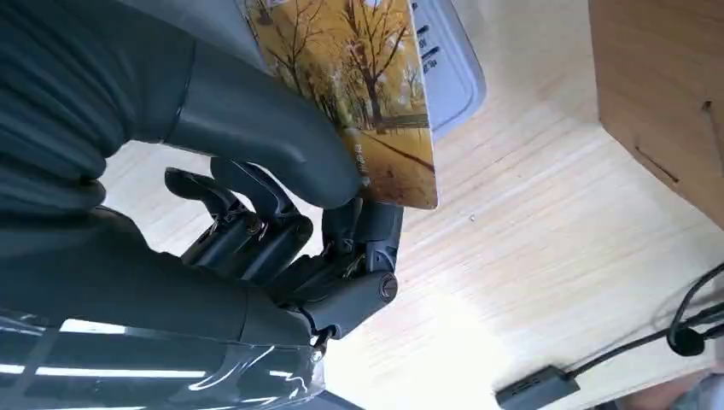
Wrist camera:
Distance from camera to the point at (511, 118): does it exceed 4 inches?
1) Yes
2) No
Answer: 1
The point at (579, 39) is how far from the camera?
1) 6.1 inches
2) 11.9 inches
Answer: 1
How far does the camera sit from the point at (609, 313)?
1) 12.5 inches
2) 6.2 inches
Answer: 1
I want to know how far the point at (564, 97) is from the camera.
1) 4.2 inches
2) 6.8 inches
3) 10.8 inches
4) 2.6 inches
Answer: 2
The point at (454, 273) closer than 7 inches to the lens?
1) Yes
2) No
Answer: 2
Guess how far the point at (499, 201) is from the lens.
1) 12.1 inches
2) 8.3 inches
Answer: 2
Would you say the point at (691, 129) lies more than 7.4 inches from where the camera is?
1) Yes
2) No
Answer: 2
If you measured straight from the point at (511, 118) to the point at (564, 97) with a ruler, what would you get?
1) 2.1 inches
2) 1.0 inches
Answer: 2
